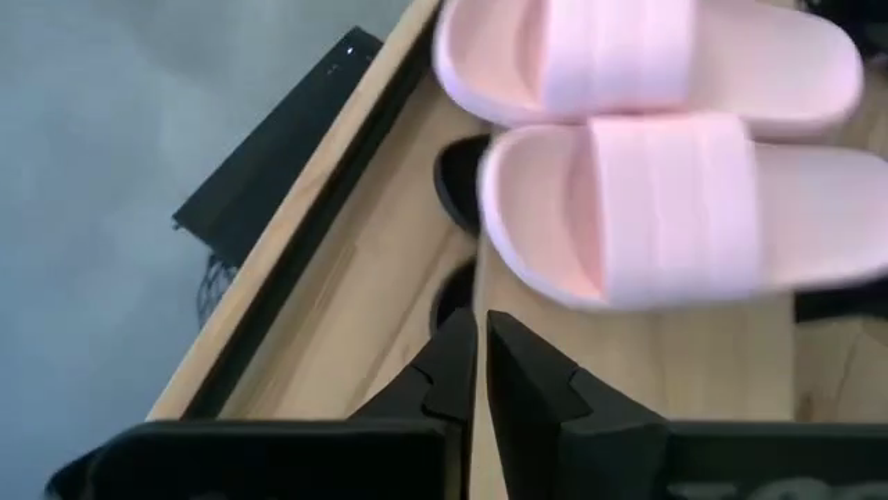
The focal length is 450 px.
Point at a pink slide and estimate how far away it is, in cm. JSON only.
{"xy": [652, 214], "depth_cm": 22.0}
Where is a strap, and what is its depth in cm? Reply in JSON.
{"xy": [673, 164], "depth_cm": 22.2}
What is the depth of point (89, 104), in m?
1.086
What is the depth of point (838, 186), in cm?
25.9
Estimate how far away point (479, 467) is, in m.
0.236
